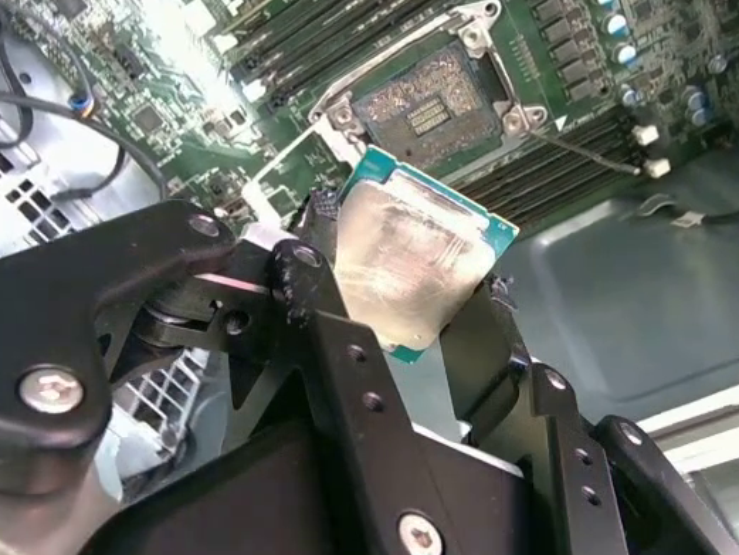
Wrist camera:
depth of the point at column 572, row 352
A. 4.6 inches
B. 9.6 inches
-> B.
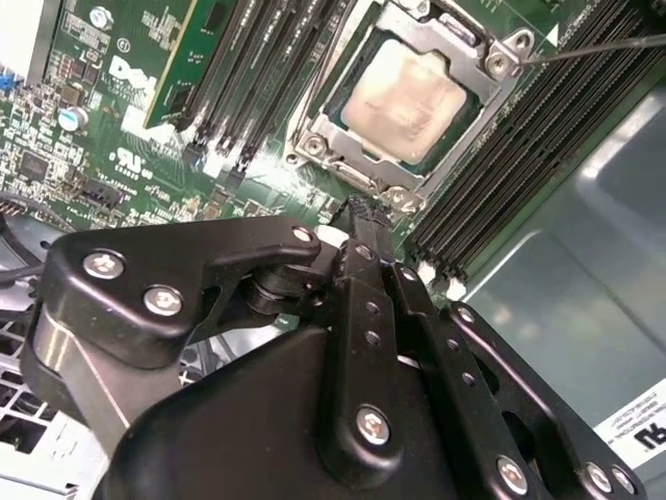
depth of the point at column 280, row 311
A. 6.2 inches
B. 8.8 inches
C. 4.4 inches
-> C.
